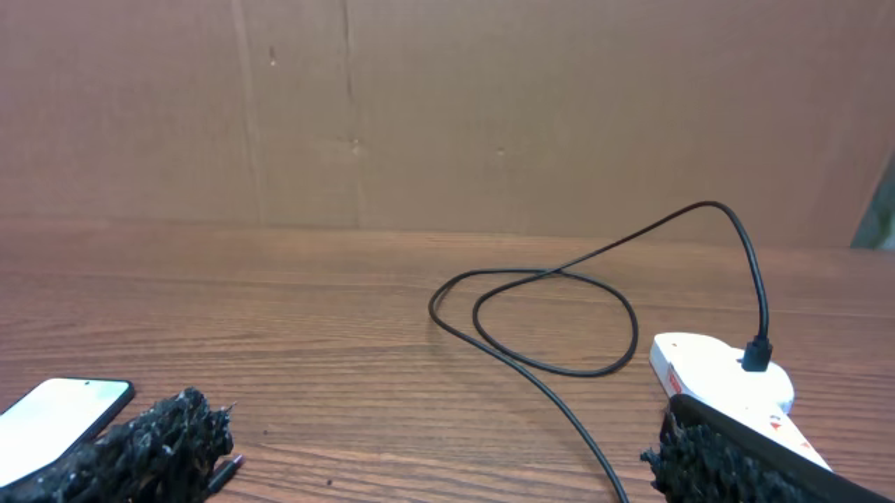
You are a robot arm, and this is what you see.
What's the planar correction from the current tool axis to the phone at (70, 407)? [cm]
Left 27.3 cm / down 16.9 cm.
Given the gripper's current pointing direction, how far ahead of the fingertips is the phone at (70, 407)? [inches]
About 6.9 in.
